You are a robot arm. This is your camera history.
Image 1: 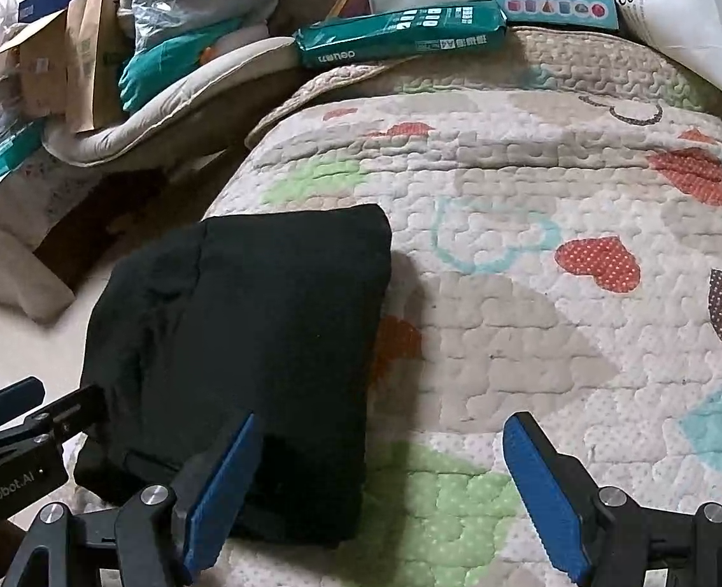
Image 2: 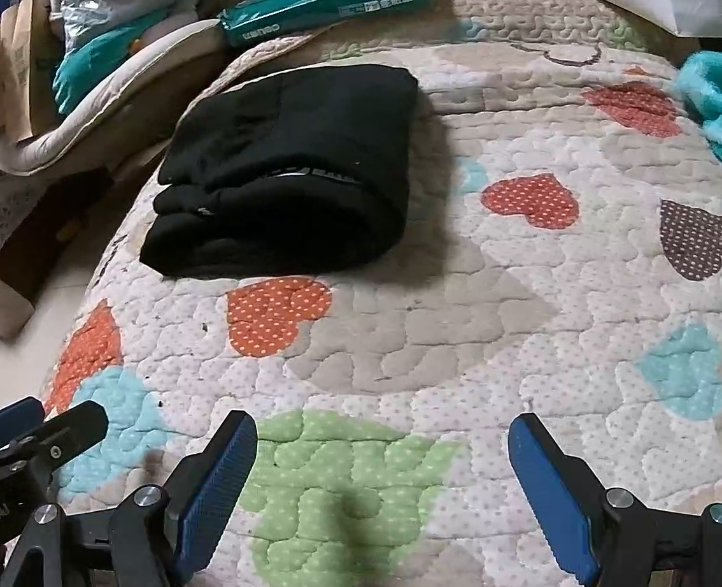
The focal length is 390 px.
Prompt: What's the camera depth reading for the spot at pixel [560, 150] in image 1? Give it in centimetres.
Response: roughly 30.7cm

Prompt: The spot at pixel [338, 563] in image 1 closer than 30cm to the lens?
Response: yep

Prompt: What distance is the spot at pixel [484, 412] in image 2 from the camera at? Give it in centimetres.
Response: roughly 14.9cm

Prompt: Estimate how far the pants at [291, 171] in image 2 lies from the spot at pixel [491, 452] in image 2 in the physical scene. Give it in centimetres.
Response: roughly 15.5cm

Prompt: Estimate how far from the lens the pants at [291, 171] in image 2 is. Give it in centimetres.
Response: roughly 18.4cm

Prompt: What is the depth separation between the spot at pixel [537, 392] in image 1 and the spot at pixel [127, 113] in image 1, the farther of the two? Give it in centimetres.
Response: roughly 46.8cm

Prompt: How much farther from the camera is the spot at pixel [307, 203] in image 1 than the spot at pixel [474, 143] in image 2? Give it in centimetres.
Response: 5.5cm

